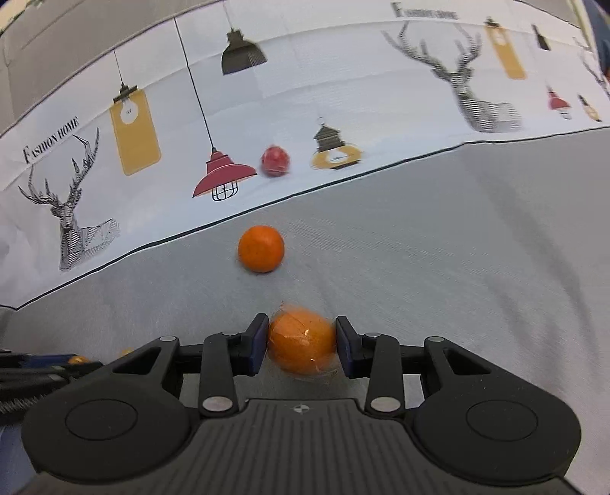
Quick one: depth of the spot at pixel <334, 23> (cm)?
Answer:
approximately 28.7 centimeters
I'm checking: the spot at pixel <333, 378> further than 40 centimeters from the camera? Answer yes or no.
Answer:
no
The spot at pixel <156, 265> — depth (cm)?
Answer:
approximately 26.7 centimeters
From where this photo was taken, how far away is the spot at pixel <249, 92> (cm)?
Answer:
approximately 30.8 centimeters
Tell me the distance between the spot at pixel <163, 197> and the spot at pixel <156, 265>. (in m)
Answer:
approximately 0.103 meters
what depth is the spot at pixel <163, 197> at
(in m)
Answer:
approximately 0.323 meters
